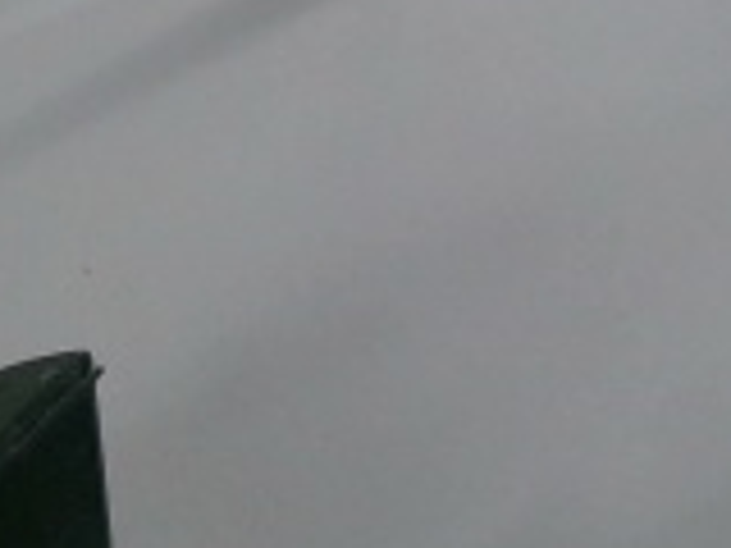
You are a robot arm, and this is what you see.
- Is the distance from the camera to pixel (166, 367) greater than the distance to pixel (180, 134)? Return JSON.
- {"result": false}
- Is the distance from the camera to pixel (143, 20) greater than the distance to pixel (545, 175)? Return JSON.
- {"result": true}
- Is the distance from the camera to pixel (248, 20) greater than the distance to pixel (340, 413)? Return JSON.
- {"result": true}
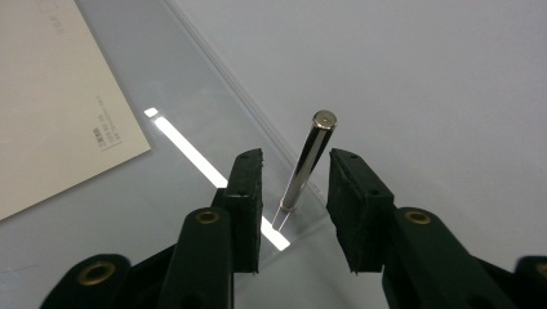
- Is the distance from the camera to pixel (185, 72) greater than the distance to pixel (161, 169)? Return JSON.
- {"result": true}
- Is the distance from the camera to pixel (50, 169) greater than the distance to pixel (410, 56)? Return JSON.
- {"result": false}
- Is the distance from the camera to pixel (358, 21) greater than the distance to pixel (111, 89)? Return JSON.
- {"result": true}
